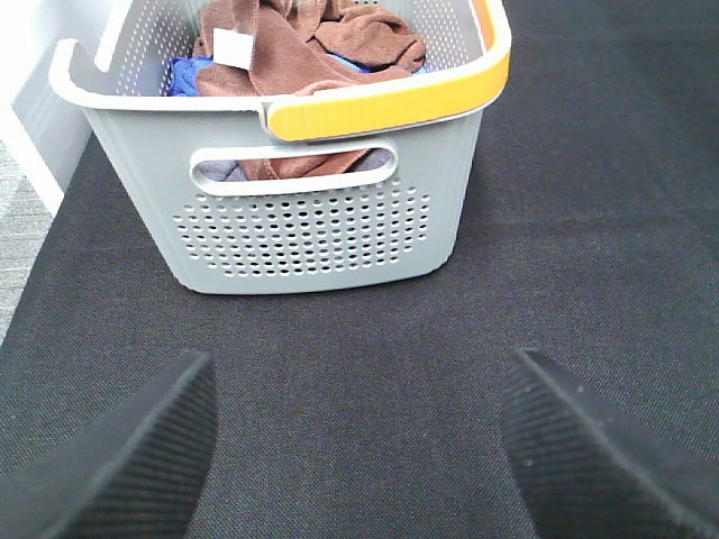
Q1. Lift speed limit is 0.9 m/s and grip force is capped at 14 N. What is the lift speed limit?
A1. The lift speed limit is 0.9 m/s.

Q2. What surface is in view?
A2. It is a flat surface covered in dark, woven-looking fabric.

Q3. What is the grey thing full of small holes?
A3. A plastic laundry basket

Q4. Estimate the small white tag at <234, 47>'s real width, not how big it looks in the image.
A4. Approximately 3.3 cm

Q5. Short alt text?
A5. Laundry basket holding brown and blue cloths

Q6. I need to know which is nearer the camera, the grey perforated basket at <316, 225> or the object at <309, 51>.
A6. The grey perforated basket

